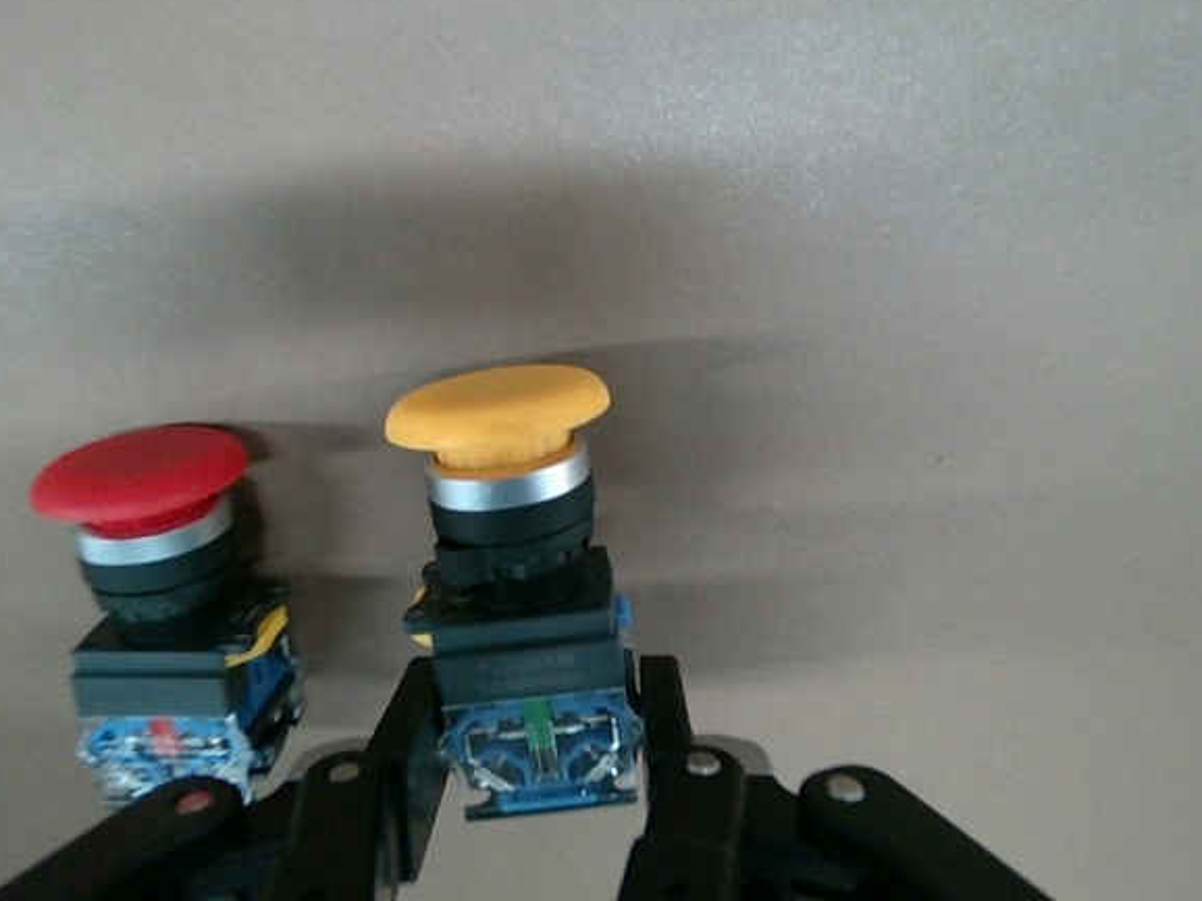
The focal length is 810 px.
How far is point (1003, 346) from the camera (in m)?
0.169
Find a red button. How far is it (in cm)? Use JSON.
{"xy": [140, 483], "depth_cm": 15.6}
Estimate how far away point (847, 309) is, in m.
0.168
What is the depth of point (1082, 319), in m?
0.166
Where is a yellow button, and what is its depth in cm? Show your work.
Location: (500, 417)
Edge pixels: (388, 436), (608, 400)
Apparent size = sqrt((608 - 388)^2 + (436 - 400)^2) = 223 px
True size: about 4.1 cm
Distance from the camera = focal length * true size / apparent size = 810 * 4.1 / 223 = 14.9 cm
